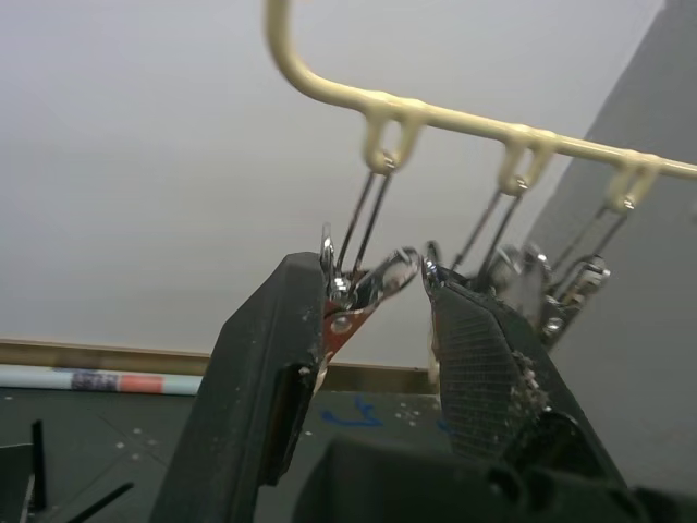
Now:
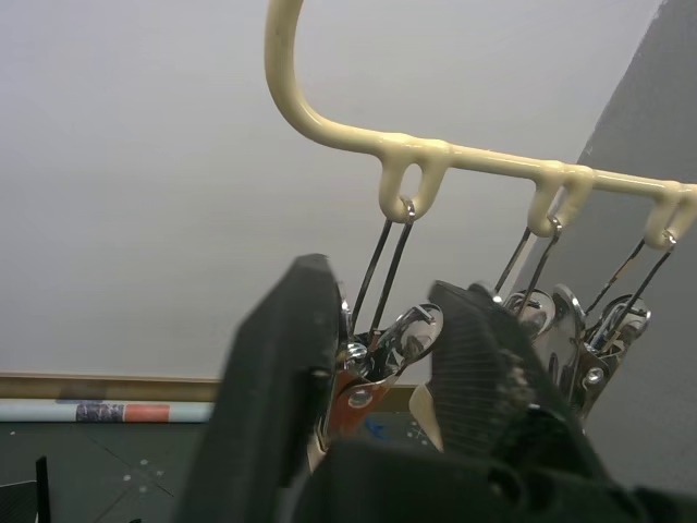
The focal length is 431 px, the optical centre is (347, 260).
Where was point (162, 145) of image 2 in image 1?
[160, 118]
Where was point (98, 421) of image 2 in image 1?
[93, 389]
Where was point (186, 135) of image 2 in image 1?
[185, 109]
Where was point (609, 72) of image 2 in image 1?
[608, 60]
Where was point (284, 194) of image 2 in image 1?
[281, 172]
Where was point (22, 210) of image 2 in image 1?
[19, 179]
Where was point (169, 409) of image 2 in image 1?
[163, 381]
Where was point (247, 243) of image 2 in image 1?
[243, 219]
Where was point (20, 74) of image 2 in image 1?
[17, 40]
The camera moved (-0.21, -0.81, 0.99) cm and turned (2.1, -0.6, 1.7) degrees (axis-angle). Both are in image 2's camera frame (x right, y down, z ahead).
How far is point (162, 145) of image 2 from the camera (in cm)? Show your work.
Same point in image 1: (160, 118)
Lens distortion: small
With the camera's turn undone = (160, 118) rotated by (-2.1, 0.6, -1.7) degrees = (164, 141)
Parallax in y = 141 − 145 = -4 px, too small to triangulate
Depth by eye ≈ 59.9 cm
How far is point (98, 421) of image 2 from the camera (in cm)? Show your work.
Same point in image 1: (93, 389)
Lens distortion: small
With the camera's turn undone = (93, 389) rotated by (-2.1, 0.6, -1.7) degrees = (100, 413)
Parallax in y = 413 − 421 = -8 px, too small to triangulate
Depth by eye ≈ 70.3 cm
